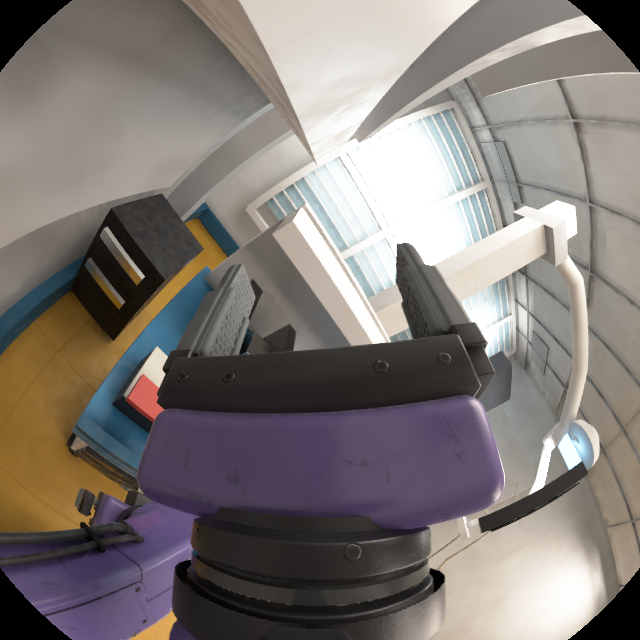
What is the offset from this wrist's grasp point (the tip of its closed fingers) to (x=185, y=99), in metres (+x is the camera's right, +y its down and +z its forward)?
(-0.174, -0.253, 0.037)

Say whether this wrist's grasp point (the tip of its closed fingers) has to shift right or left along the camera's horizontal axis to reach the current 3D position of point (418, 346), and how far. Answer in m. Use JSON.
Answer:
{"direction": "right", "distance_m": 0.027}

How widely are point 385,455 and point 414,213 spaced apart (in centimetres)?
235.8

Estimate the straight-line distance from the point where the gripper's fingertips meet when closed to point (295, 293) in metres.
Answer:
0.48

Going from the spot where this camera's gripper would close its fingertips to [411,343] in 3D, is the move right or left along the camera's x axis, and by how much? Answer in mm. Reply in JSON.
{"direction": "right", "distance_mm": 25}

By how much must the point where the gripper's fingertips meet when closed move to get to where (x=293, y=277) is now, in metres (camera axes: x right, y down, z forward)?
(-0.067, -0.076, 0.452)

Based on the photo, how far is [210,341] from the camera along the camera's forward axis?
0.322 ft

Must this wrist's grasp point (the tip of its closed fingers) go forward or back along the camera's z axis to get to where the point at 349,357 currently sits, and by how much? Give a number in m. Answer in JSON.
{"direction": "back", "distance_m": 0.085}

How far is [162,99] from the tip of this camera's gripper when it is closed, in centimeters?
29.1

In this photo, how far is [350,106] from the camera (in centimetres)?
8.8

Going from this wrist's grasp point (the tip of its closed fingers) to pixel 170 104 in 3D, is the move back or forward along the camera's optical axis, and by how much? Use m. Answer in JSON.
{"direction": "forward", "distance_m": 0.026}

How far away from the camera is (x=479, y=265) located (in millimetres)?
952

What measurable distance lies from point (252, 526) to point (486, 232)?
9.429ft

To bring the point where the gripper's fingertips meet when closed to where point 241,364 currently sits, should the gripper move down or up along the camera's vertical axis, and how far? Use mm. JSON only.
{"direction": "down", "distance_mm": 44}

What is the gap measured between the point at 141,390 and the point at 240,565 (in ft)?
0.94

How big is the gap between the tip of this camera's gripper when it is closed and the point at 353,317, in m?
0.31

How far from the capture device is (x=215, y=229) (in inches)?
85.13

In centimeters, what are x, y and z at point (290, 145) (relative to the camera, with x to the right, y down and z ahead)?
(-26.3, -155.6, 178.0)

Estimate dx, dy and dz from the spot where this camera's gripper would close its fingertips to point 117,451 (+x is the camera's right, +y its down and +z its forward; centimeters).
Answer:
(-27.1, 20.6, 6.2)

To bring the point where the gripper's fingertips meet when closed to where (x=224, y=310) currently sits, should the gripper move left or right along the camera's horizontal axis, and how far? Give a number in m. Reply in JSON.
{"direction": "left", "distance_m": 0.047}
